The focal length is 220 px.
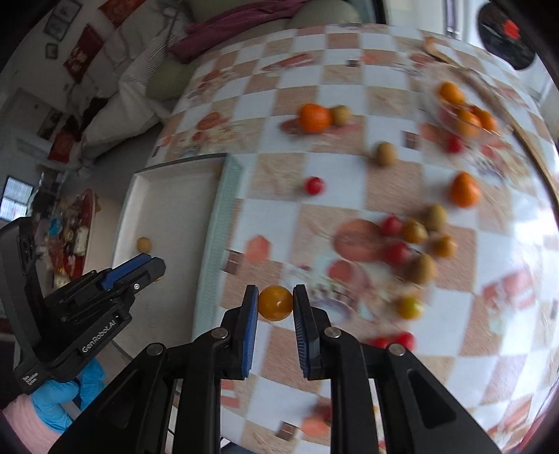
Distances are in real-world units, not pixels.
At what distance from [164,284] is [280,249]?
168 mm

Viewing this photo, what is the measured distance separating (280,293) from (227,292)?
0.416ft

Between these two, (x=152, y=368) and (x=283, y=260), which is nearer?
(x=152, y=368)

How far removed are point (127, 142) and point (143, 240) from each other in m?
2.06

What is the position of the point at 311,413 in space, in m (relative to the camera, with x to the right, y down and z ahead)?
(0.038, 0.179, 0.164)

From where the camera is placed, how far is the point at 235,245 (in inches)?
9.37

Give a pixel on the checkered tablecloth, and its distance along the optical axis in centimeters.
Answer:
(314,70), 26.0 centimeters

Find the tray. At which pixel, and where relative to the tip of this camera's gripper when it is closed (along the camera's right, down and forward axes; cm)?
(168, 196), offset (-16.4, -10.2, 16.8)

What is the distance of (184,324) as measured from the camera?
0.767 feet

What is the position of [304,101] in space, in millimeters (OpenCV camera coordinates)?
(42, -189, 251)

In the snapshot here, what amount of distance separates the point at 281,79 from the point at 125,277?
0.35 m

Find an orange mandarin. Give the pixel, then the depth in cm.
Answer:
[314, 118], 20.8 cm

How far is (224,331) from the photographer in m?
0.08

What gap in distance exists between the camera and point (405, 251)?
0.516 feet

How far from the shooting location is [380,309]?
0.558 ft

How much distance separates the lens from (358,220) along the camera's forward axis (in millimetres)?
195

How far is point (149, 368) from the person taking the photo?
0.05 m

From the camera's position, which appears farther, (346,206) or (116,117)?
(116,117)

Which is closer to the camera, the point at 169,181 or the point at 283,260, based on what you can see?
the point at 283,260

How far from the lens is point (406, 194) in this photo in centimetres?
18.2
